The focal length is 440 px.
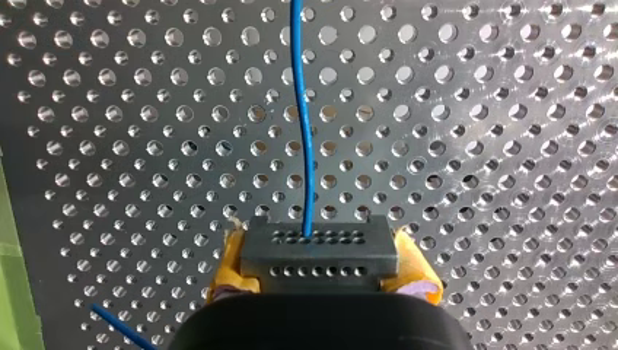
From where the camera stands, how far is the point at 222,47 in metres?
0.229

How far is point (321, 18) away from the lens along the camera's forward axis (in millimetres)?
222

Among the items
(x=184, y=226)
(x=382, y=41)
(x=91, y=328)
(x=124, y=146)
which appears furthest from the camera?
(x=91, y=328)

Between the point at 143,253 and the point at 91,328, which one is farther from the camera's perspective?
the point at 91,328

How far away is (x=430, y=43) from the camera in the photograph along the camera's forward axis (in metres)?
0.223

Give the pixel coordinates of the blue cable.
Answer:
(305, 131)

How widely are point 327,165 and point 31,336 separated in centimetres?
24.7

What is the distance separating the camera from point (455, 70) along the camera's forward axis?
22.8 centimetres

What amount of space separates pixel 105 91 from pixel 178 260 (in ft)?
0.363

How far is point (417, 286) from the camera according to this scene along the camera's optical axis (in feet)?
0.369

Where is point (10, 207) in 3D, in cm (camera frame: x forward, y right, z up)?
(27.3, -18.6, -1.3)

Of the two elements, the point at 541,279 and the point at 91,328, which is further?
the point at 91,328

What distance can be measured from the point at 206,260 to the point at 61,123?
0.115 metres

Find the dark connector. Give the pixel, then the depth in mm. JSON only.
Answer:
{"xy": [317, 241], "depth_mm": 123}

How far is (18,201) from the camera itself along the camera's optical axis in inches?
10.68

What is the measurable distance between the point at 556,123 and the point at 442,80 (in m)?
0.066

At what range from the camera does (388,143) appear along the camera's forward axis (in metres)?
0.245

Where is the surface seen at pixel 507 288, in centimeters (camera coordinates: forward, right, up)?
(27.8, 12.4, -6.4)

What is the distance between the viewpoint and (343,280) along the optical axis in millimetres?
118
